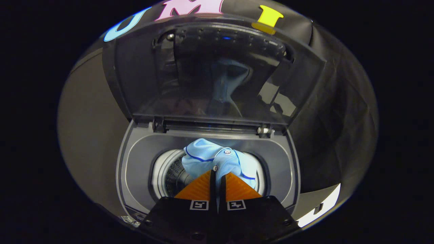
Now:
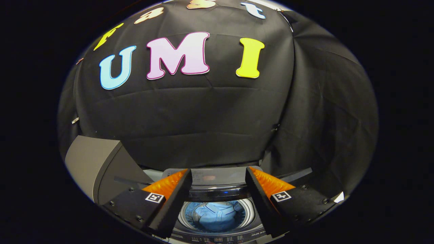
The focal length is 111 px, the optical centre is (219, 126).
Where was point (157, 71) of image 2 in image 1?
[167, 16]
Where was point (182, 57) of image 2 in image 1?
[197, 6]
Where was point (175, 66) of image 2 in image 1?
[188, 11]
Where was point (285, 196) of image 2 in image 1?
on the gripper
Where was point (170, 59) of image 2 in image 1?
[184, 7]
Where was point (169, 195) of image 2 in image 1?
on the gripper
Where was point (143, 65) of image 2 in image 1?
out of view
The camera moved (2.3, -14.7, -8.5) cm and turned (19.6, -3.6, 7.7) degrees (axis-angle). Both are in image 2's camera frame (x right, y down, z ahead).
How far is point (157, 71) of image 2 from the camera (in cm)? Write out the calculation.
Match in image 1: (167, 16)
Lens distortion: too large to triangulate
Depth by eye ≈ 46.8 cm
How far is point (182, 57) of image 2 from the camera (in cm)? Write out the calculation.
Match in image 1: (197, 6)
Lens distortion: too large to triangulate
Depth by eye ≈ 45.3 cm
